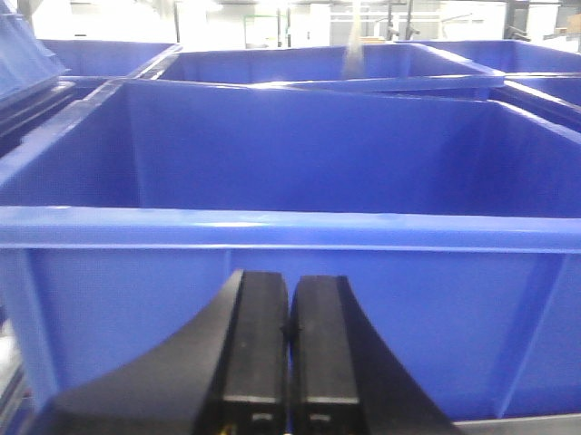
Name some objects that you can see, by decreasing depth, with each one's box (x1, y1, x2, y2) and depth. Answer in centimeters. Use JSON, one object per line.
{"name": "blue plastic bin", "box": [417, 40, 581, 73], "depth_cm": 114.3}
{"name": "blue plastic bin", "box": [42, 40, 181, 77], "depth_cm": 107.6}
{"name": "blue plastic bin", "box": [141, 44, 504, 97], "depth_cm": 93.3}
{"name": "blue plastic bin", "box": [490, 76, 581, 131], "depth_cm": 54.1}
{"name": "blue plastic bin", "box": [0, 81, 581, 420], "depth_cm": 24.0}

